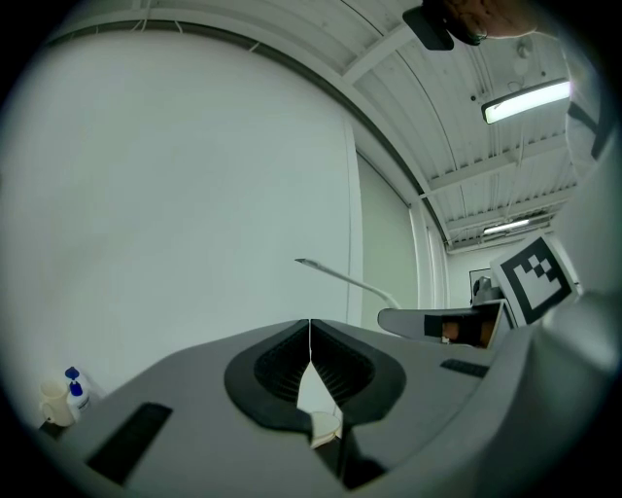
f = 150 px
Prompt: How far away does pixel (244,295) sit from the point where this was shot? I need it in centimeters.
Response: 33.6

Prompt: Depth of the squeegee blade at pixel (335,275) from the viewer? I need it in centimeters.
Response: 49.6

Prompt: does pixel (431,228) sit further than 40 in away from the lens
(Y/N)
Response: Y

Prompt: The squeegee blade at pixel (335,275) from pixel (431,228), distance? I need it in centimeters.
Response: 297.1

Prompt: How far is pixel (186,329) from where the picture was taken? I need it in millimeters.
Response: 243

